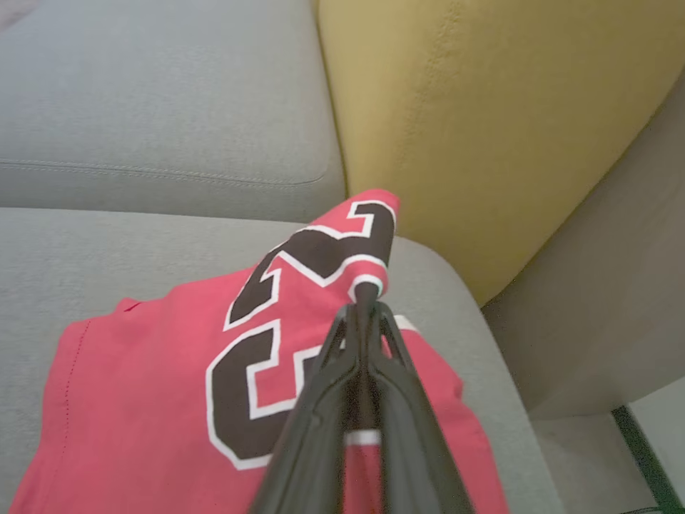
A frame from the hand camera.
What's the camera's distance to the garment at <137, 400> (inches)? 7.0 in
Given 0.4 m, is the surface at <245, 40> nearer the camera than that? no
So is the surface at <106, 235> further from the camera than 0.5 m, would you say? no
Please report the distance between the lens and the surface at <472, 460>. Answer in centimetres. 19.8 cm
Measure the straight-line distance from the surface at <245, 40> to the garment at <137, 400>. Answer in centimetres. 73.4 cm
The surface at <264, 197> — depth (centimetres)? 45.8 cm
